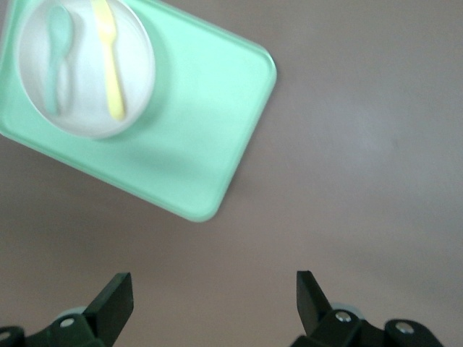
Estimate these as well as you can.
### If the gripper slid straight sideways into the spoon @ (60, 27), which side of the spoon @ (60, 27), as the camera sees it, would take the hit, right or left?
right

### When laying out callouts, which side of the spoon @ (60, 27), left or right, is farther from the gripper?
left

